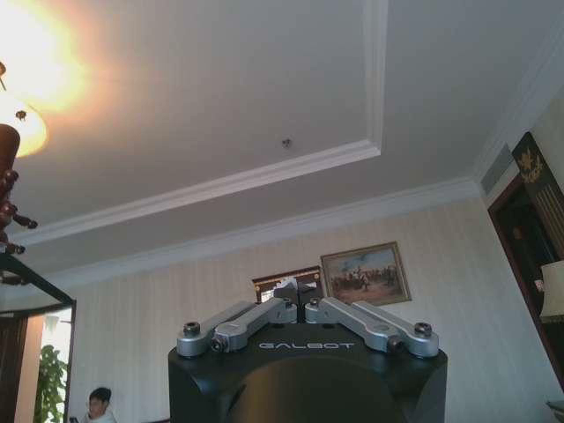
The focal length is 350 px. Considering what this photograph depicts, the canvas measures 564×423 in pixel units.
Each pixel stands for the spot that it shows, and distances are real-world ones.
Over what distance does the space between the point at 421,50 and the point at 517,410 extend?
298.4 centimetres

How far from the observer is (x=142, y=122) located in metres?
2.309

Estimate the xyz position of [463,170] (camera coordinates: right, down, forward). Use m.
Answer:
(1.893, -0.440, 3.481)

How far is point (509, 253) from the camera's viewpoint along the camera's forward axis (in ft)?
10.529

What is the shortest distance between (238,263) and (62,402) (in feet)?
8.644

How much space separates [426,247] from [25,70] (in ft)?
11.498

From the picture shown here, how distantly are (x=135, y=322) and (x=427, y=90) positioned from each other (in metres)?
3.827

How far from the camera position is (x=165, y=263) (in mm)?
4206

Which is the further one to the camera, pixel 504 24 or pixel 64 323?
pixel 64 323

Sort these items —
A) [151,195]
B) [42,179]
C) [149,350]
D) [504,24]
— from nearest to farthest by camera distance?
1. [504,24]
2. [42,179]
3. [151,195]
4. [149,350]

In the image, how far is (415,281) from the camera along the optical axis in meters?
3.427

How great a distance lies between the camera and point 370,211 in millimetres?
3791

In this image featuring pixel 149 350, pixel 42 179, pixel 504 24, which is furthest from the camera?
pixel 149 350

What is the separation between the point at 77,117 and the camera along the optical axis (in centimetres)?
218.5

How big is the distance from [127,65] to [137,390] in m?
3.397

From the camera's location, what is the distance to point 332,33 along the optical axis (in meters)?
1.888

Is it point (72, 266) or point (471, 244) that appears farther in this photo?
point (72, 266)

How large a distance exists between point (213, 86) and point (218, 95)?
3.26 inches

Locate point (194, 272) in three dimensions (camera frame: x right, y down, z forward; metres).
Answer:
(-0.980, 0.696, 4.067)

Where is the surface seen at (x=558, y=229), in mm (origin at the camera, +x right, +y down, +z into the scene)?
(1944, 110, 2363)

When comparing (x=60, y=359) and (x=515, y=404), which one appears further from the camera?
(x=60, y=359)

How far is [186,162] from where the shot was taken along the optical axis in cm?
283.2

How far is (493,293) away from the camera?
10.562 feet
